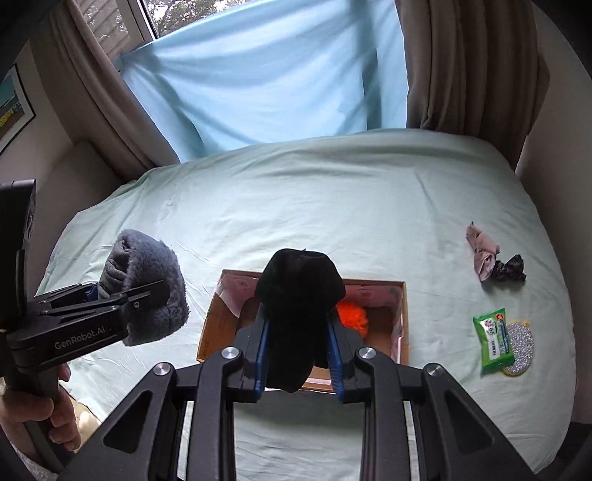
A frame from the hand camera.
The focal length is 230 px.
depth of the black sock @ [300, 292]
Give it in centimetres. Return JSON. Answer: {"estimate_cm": 9.5}
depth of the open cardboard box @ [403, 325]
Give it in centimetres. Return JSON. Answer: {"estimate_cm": 26.9}
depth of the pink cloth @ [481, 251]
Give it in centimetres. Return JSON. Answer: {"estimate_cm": 33.4}
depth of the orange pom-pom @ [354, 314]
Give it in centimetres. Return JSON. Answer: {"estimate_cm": 32.7}
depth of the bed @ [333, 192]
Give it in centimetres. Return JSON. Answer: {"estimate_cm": 55.5}
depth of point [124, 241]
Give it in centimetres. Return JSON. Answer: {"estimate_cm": 16.7}
